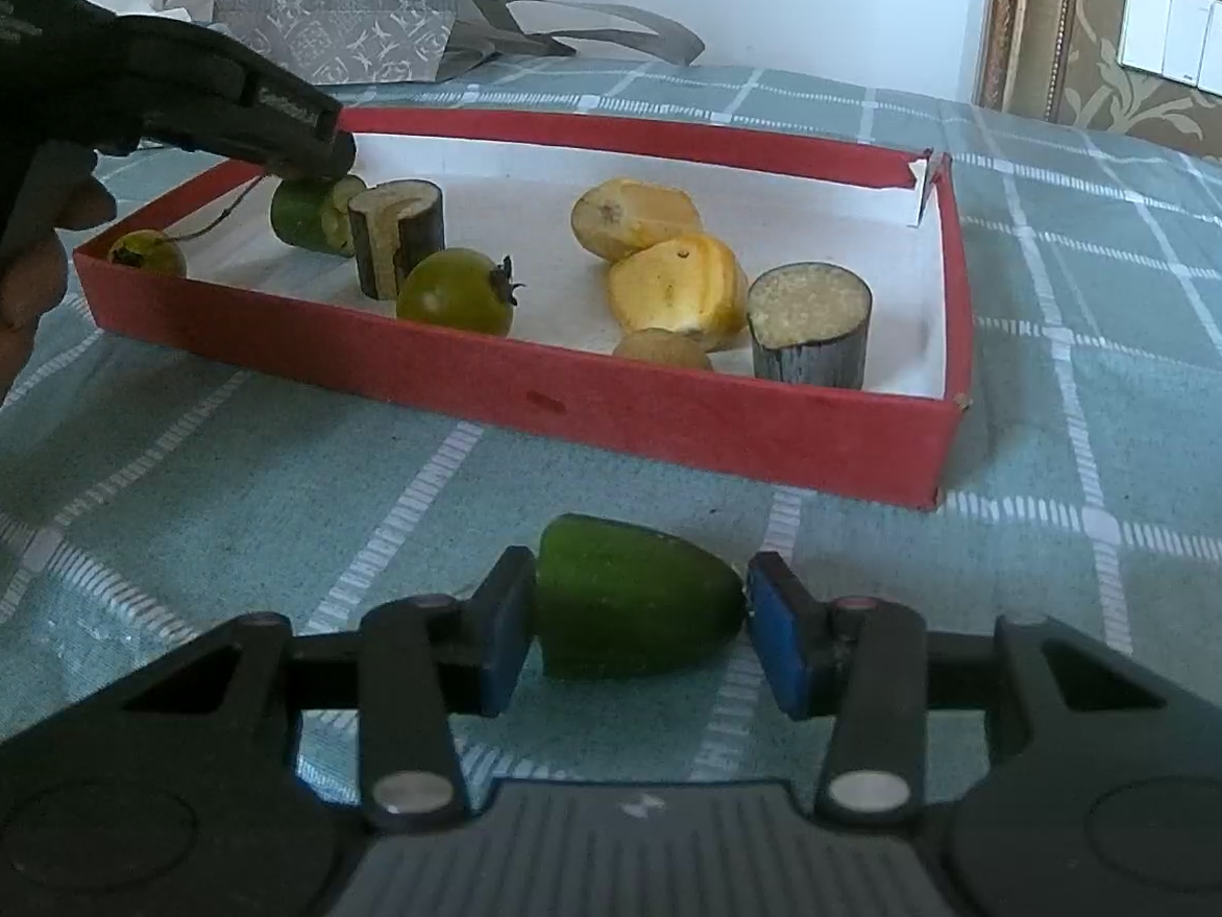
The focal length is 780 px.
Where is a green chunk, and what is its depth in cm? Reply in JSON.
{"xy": [632, 601], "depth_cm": 13.0}
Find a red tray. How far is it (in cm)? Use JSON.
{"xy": [870, 445], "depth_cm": 18.7}
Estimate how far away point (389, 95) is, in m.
0.54
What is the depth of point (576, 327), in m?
0.27
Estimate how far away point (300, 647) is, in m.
0.08
